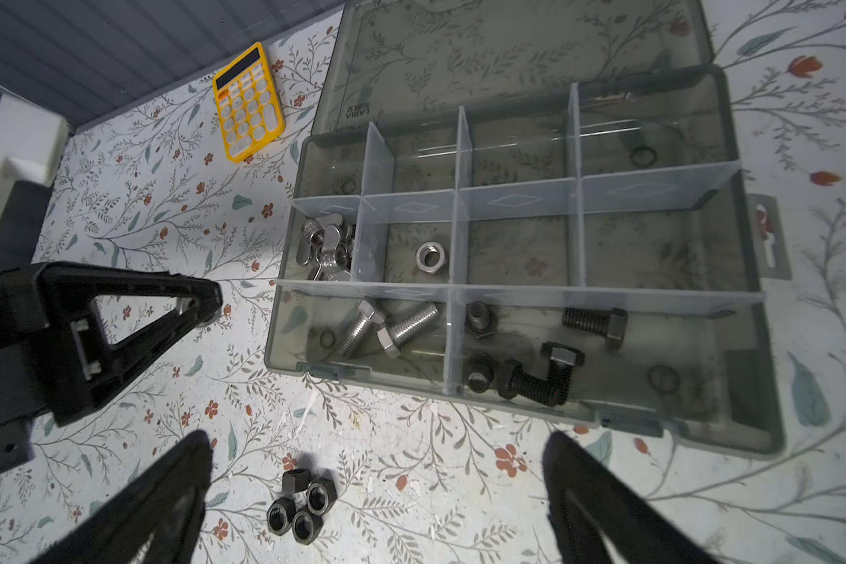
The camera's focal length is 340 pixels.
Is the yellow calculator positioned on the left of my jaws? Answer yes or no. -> yes
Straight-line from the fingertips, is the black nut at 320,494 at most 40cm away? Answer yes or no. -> yes
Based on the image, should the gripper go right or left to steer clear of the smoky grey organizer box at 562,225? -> left
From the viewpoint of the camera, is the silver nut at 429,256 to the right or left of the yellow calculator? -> right
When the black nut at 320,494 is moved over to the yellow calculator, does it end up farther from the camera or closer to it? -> farther
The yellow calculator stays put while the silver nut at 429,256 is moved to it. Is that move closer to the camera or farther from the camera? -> farther
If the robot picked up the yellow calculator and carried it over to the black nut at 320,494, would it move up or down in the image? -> down
